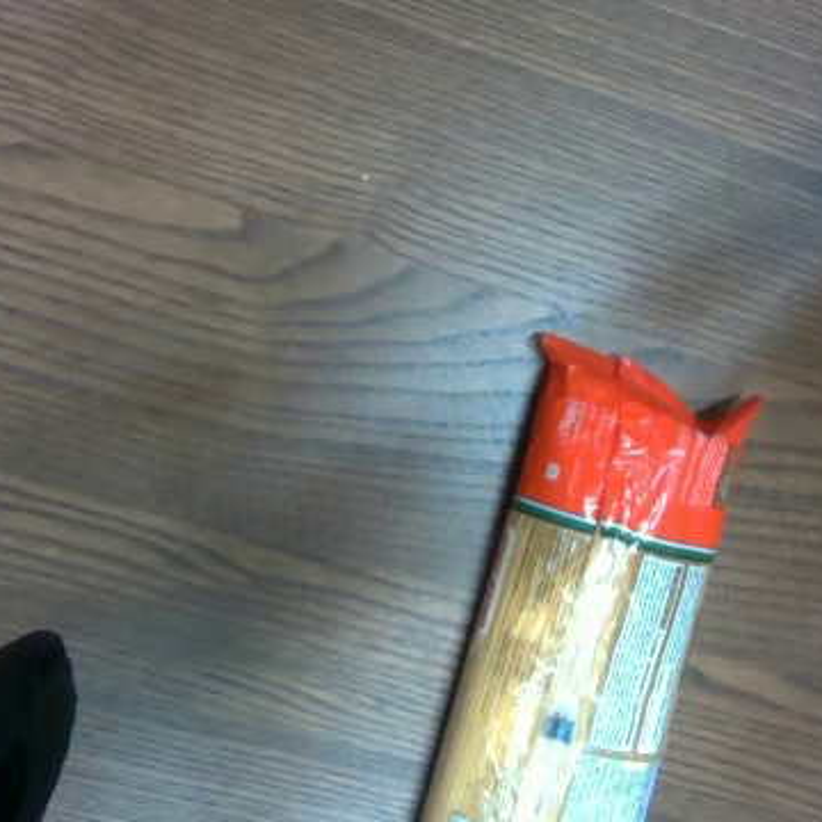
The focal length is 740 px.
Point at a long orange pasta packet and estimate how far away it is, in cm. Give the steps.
Location: (613, 528)
Edges: (492, 579), (693, 630)
Apparent size = √((693 - 492)² + (630 - 579)²) = 207 px
Physical size ≈ 7.9 cm
Depth = focal length · physical size / apparent size = 740 · 7.9 / 207 = 28.2 cm
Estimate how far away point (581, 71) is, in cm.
30.6
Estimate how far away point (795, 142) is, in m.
0.32
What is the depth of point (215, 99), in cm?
28.7
